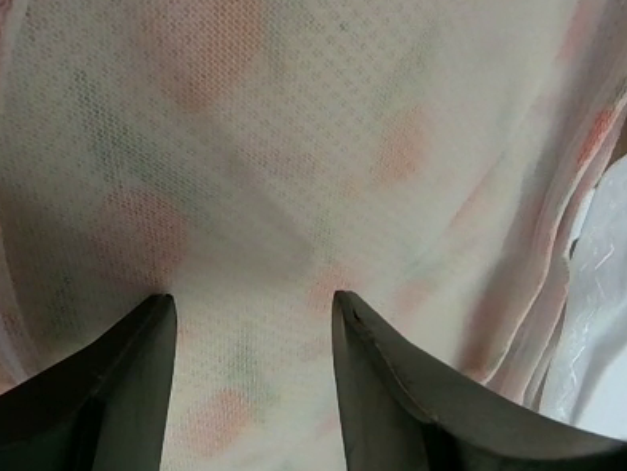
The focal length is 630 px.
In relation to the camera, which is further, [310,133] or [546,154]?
[546,154]

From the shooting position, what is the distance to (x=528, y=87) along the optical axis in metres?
0.190

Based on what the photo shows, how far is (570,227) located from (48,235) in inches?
7.42

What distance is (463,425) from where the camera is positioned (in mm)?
75

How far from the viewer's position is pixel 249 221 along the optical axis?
0.488 ft

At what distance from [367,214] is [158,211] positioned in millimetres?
65

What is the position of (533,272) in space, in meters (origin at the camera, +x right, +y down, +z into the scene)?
(0.083, 0.014, 0.246)

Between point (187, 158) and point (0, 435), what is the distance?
73 millimetres

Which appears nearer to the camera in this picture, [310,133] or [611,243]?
[310,133]

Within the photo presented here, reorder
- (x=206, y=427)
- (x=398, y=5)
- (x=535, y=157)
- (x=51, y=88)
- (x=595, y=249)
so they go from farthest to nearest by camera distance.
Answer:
1. (x=595, y=249)
2. (x=535, y=157)
3. (x=206, y=427)
4. (x=398, y=5)
5. (x=51, y=88)

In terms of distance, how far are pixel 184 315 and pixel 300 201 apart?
0.041 meters

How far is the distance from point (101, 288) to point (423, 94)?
3.63 inches

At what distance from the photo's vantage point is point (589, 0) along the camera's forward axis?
184mm

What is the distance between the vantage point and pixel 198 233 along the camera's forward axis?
0.463 ft

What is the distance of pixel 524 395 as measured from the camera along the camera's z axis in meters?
0.282

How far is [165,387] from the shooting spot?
0.136 m

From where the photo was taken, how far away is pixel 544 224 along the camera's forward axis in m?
0.234

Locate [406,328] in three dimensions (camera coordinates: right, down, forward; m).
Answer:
(0.032, 0.033, 0.225)

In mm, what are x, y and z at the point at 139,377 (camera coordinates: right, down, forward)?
(-31, 25, 108)

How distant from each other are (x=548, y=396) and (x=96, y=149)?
0.795 ft

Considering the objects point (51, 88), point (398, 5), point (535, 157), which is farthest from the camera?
point (535, 157)

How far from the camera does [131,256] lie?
0.437ft

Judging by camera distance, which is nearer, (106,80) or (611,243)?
(106,80)
